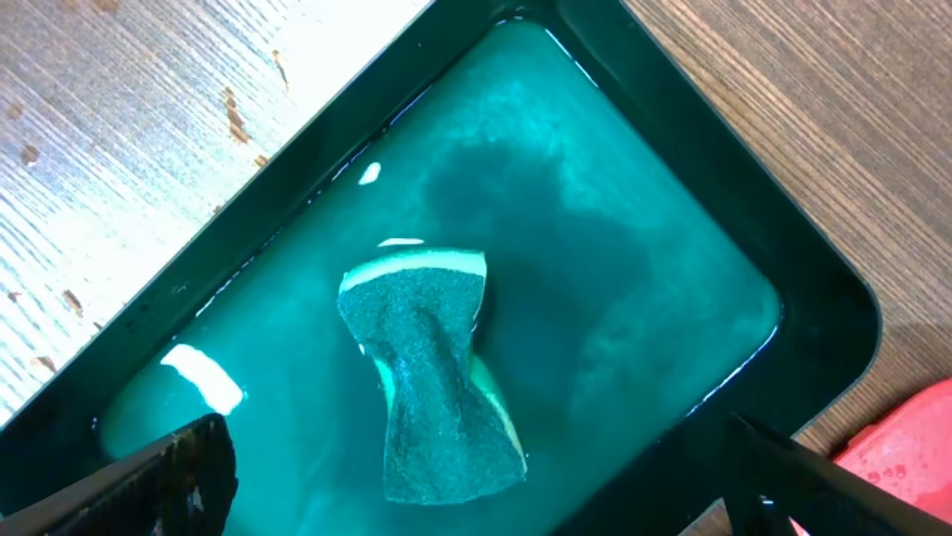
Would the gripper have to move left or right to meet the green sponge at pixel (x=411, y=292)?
left
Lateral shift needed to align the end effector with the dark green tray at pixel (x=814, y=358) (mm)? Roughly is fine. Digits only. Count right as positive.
127
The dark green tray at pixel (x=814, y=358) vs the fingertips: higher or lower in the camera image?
higher
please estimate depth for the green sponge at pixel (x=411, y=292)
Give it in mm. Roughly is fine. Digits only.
166
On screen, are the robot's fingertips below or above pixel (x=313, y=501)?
above
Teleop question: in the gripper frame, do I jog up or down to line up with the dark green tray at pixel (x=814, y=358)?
down
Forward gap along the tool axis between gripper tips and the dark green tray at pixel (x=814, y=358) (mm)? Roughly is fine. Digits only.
76
